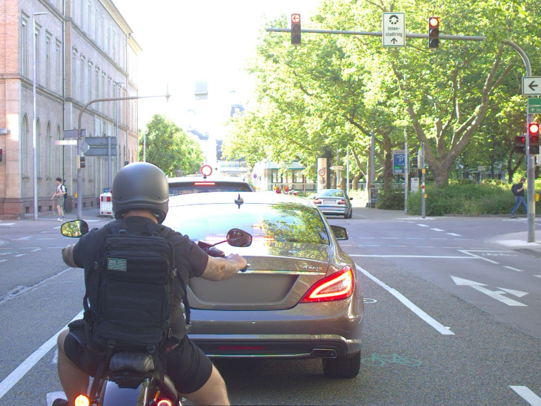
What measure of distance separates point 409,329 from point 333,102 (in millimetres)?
59426

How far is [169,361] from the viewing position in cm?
490

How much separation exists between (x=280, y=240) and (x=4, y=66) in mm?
41510

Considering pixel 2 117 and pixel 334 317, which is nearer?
pixel 334 317

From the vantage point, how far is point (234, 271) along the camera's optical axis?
545cm

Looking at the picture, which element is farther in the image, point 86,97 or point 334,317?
point 86,97

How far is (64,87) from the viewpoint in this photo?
57527 mm

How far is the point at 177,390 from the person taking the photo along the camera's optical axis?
198 inches

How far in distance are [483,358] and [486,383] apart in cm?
119

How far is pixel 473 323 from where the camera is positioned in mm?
12903

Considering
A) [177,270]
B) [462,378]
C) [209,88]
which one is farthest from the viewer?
[209,88]

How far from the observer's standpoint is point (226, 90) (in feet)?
170

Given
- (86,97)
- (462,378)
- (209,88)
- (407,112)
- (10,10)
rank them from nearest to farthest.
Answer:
(462,378), (10,10), (209,88), (407,112), (86,97)

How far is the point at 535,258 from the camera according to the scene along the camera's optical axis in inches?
997

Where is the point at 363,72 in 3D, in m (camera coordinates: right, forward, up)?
(4.85, 60.66, 6.79)

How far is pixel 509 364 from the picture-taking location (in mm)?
9966

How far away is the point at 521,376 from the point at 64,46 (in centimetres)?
5025

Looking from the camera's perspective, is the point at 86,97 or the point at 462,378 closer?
the point at 462,378

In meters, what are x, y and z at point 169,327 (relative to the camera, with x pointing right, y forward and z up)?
(-0.42, 4.81, -0.51)

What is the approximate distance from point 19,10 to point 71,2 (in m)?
11.8

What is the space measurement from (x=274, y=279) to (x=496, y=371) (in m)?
2.54

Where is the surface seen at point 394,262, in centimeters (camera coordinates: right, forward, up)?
(245, 2297, -117)

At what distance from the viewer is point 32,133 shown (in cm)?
4875
